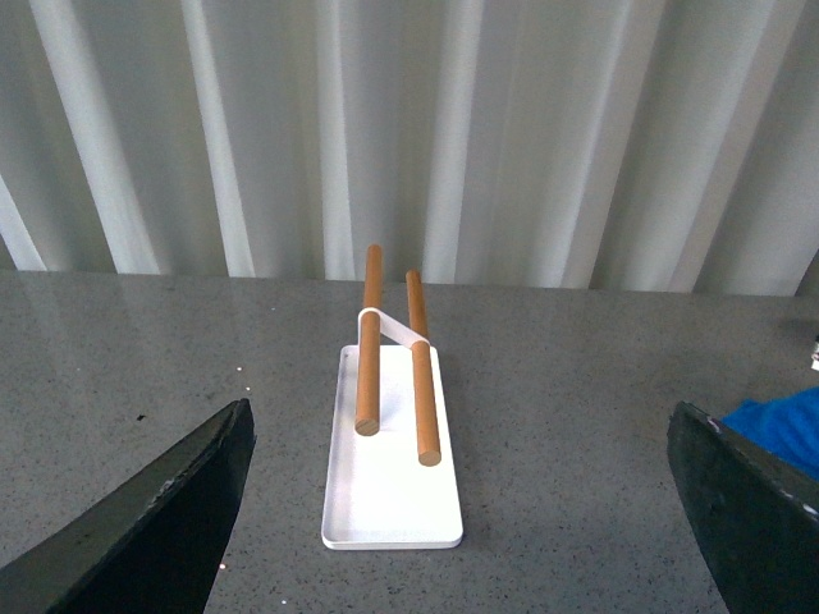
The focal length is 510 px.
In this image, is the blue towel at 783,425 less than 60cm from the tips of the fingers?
yes
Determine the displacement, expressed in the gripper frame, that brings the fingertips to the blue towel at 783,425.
25.9cm right, 17.9cm down, 19.5cm forward
